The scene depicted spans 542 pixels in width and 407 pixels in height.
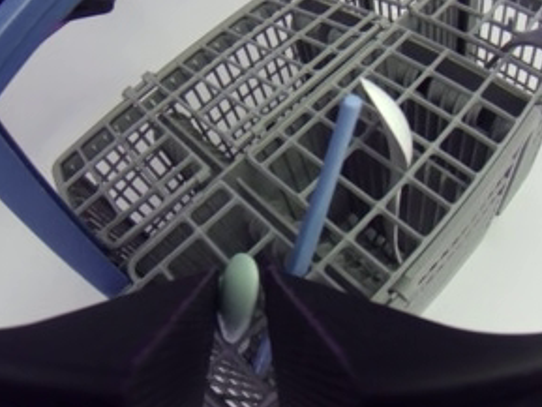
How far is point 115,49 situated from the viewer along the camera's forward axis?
0.436 metres

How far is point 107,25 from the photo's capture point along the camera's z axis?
1.545 ft

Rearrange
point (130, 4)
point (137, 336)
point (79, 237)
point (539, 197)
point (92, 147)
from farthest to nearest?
point (130, 4) > point (539, 197) > point (92, 147) > point (79, 237) > point (137, 336)

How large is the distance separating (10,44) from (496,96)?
0.152m

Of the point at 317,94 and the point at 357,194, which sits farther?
the point at 317,94

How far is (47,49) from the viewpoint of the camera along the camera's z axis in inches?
19.32

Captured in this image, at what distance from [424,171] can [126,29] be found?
43.2 cm

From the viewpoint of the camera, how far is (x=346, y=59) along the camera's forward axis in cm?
16.4

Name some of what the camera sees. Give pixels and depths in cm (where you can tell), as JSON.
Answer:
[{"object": "blue-handled utensil", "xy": [325, 190]}, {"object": "pale green-handled utensil", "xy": [240, 295]}, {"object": "spoon", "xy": [394, 124], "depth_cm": 12.4}]

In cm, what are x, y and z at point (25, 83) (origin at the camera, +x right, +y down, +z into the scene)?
(-31.4, -14.9, 46.5)

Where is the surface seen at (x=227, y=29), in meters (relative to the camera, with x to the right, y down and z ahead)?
(-0.021, -0.086, 0.197)

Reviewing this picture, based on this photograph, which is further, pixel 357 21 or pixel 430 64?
pixel 357 21

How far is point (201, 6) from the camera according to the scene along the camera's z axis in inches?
16.91

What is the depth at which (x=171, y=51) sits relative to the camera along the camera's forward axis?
1.317 feet

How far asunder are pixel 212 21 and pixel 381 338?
0.415m

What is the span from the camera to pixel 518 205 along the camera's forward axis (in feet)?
0.770

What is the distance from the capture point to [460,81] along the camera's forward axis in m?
0.148

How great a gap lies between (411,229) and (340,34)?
0.095 metres
